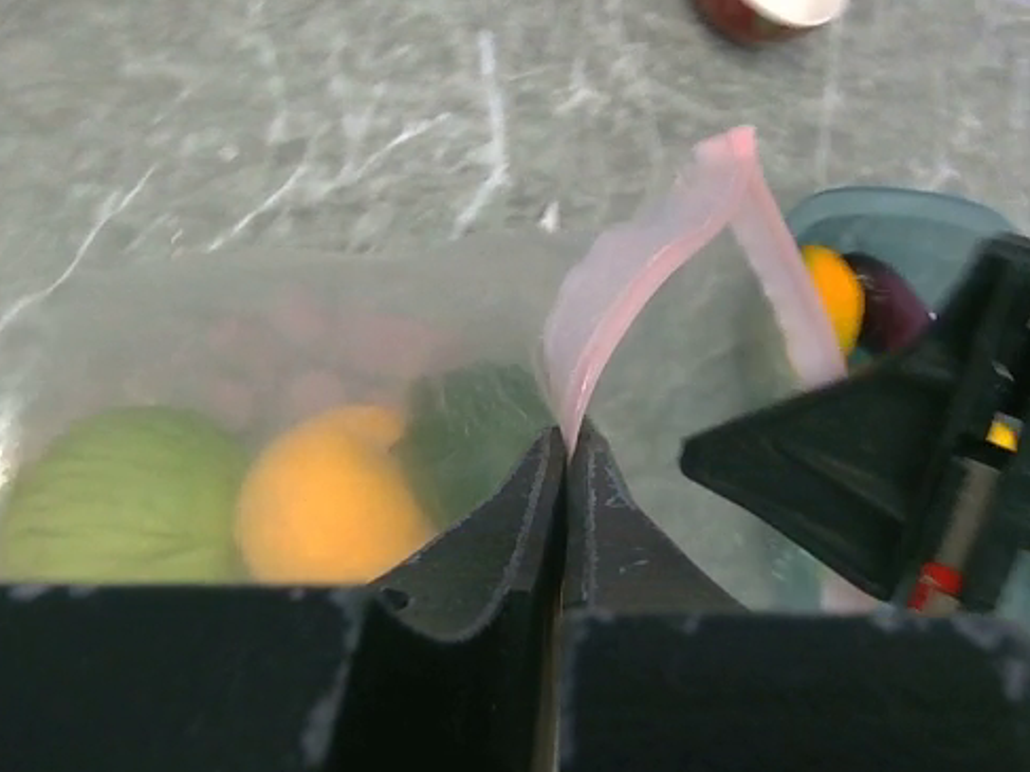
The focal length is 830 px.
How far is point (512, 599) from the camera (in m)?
0.076
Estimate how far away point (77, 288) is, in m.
0.376
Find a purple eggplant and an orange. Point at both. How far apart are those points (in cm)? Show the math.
Purple eggplant: at (895, 320), depth ≈ 54.3 cm
Orange: at (834, 278), depth ≈ 50.6 cm
Difference across the image ≈ 5.6 cm
Depth difference = 54.3 - 50.6 = 3.7 cm
Straight-line distance = √(difference across the image² + depth difference²) = √(5.6² + 3.7²) = 6.7 cm
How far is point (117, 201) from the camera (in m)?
0.392
